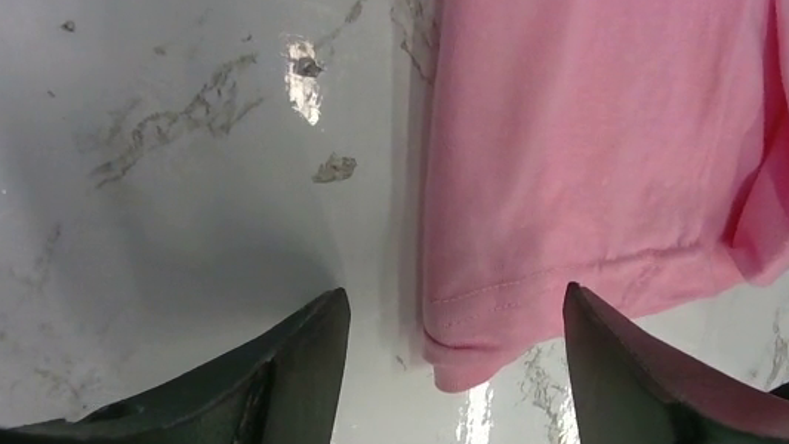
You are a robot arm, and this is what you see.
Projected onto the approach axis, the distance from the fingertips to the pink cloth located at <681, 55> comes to 80 mm.
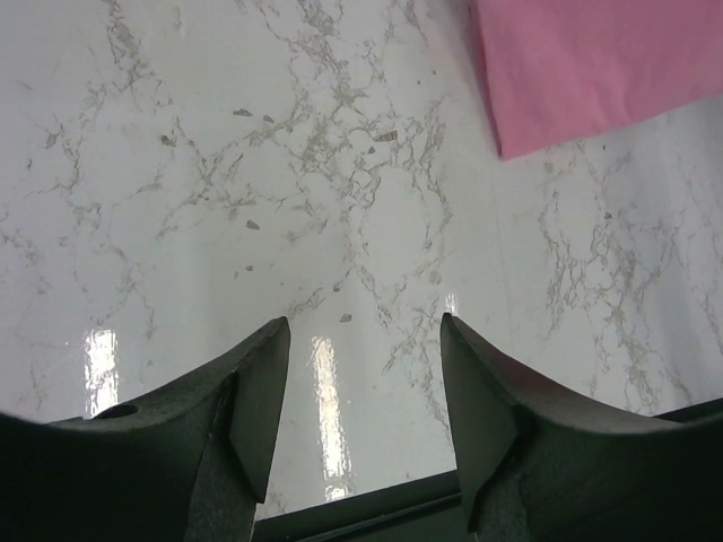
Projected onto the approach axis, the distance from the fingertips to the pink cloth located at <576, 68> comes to 332 mm.
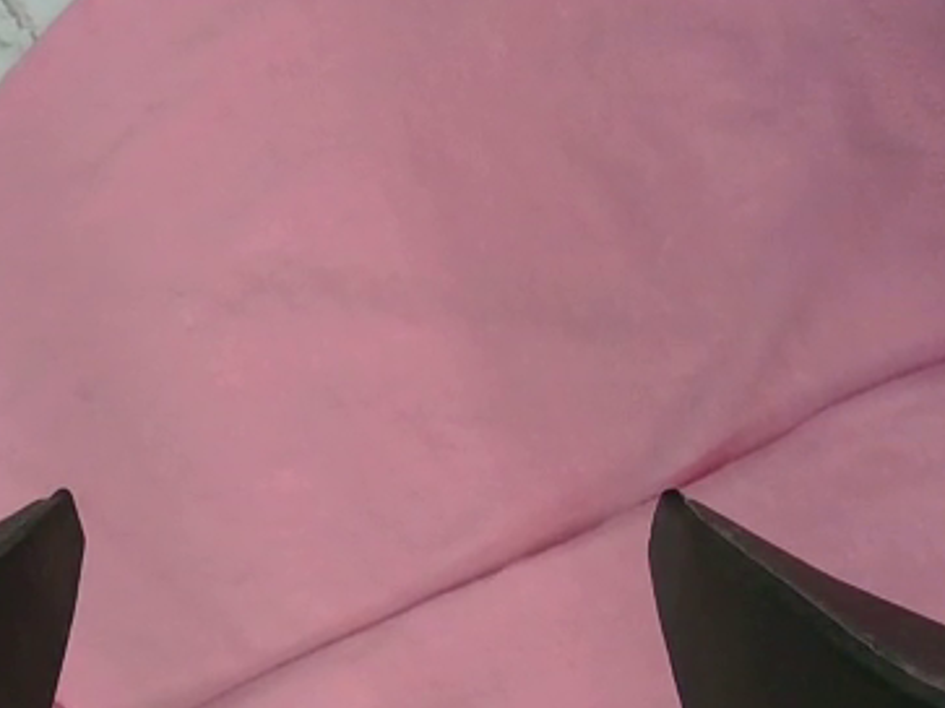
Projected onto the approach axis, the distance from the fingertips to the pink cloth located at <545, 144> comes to 145 mm.
